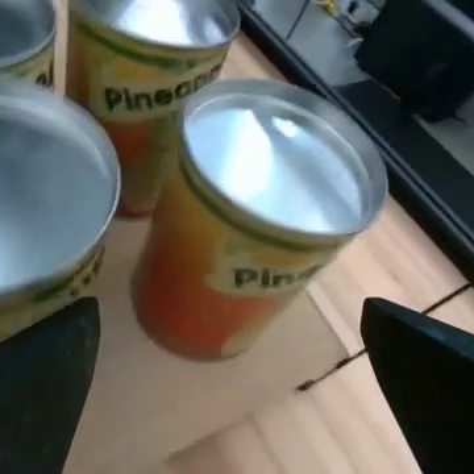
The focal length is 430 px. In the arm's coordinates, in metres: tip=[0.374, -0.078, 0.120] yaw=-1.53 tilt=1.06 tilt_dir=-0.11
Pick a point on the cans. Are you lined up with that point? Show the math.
Cans: pixel (275, 156)
Going straight down, the gripper lands at: (170, 414)
Error right in the image ≈ 0.010 m
Error up in the image ≈ 0.049 m
Image right, in the arm's axes = (cos(yaw), sin(yaw)) = (cos(-1.53), sin(-1.53)) = (0.041, -0.999)
Image up, in the arm's axes = (-sin(yaw), cos(yaw)) = (0.999, 0.041)
Move = error right * image right + error up * image up = 0.010 * (0.041, -0.999) + 0.049 * (0.999, 0.041) = (0.049, -0.008) m
New position = tip + move = (0.374, -0.078) + (0.049, -0.008) = (0.423, -0.086) m
Distance to move = sqrt(0.049^2 + (-0.008)^2) = 0.050 m
Lined up (within 0.02 m)? 0.050 >= 0.02, so no
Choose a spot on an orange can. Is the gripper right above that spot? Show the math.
Orange can: pixel (260, 225)
Going straight down, the gripper lands at: (170, 414)
Error right in the image ≈ 0.003 m
Error up in the image ≈ 0.021 m
Image right, in the arm's axes = (cos(yaw), sin(yaw)) = (cos(-1.53), sin(-1.53)) = (0.041, -0.999)
Image up, in the arm's axes = (-sin(yaw), cos(yaw)) = (0.999, 0.041)
Move = error right * image right + error up * image up = 0.003 * (0.041, -0.999) + 0.021 * (0.999, 0.041) = (0.021, -0.002) m
New position = tip + move = (0.374, -0.078) + (0.021, -0.002) = (0.395, -0.080) m
Distance to move = sqrt(0.021^2 + (-0.002)^2) = 0.021 m
Lined up (within 0.02 m)? 0.021 >= 0.02, so no
